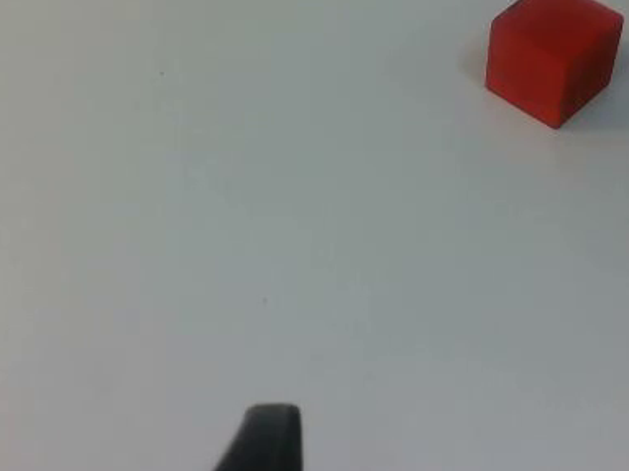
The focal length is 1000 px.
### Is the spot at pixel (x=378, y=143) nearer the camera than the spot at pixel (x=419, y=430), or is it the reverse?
The spot at pixel (x=419, y=430)

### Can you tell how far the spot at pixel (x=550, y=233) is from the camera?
~19.5 in

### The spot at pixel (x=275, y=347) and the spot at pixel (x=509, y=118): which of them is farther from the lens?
The spot at pixel (x=509, y=118)

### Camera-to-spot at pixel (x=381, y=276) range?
~19.1 in

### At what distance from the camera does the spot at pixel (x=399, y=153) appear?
~21.0 in

